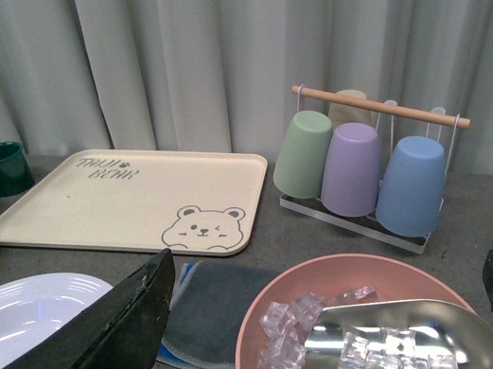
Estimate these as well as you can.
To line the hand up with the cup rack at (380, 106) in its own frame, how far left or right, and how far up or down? Go 11.1 cm to the right and 10.3 cm down.
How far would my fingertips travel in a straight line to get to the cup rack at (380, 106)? roughly 43.1 cm
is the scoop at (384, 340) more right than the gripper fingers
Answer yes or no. Yes.
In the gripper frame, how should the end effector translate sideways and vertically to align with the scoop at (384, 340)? The alignment correction needed for the scoop at (384, 340) in the end effector's frame is 6.6 cm to the right and 19.0 cm down.
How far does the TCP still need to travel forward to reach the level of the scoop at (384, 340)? The scoop at (384, 340) is 11.3 cm ahead.
